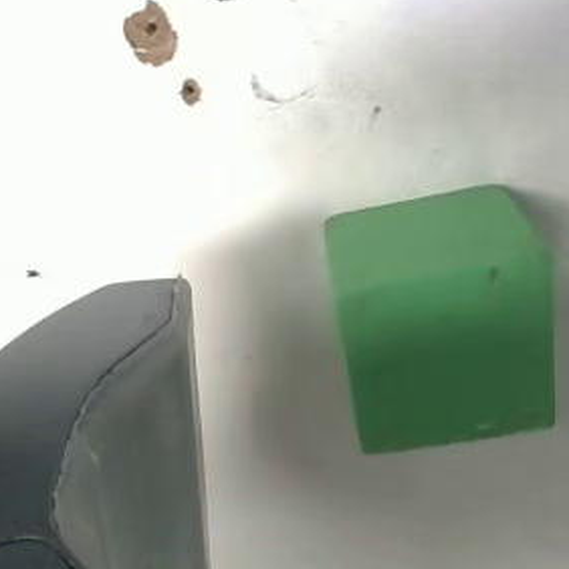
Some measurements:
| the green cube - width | 4.0 cm |
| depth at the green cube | 15.1 cm |
